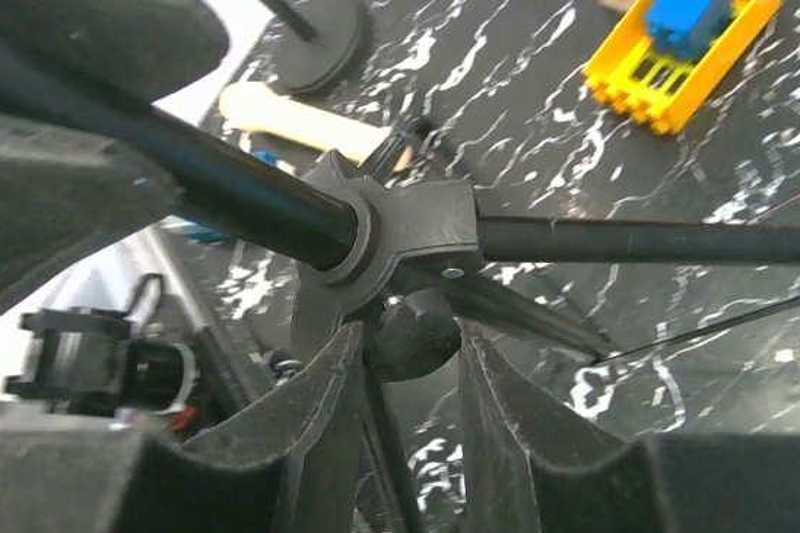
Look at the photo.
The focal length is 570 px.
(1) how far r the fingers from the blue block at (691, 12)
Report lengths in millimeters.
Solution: 297 millimeters
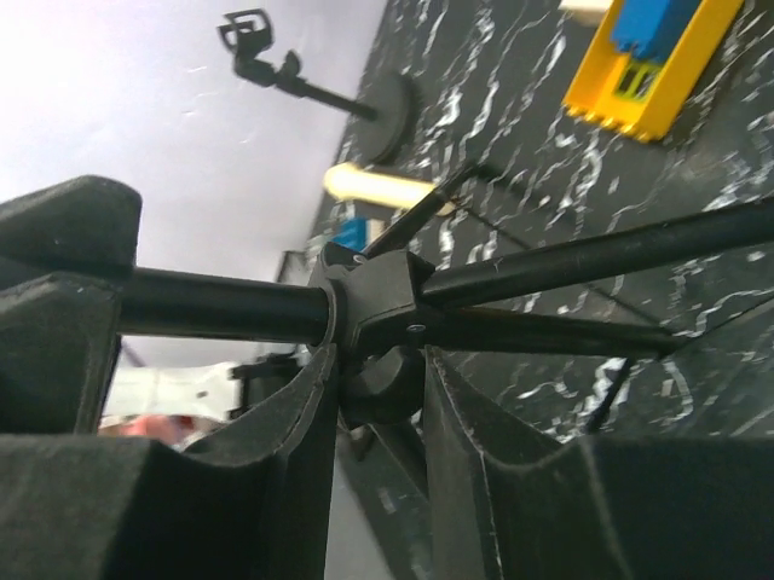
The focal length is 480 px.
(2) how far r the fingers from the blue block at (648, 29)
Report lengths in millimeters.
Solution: 278 millimeters
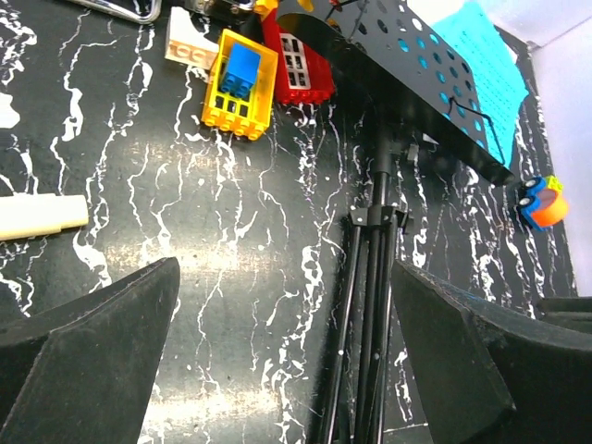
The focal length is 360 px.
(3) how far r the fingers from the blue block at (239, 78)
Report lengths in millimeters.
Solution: 290 millimeters
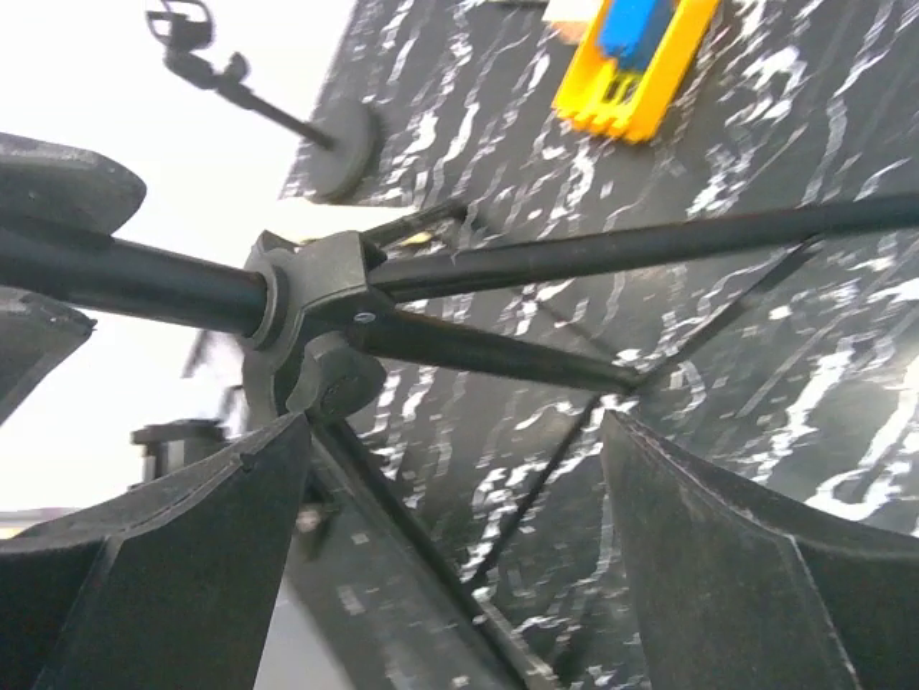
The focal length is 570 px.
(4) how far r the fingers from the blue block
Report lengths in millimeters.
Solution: 322 millimeters
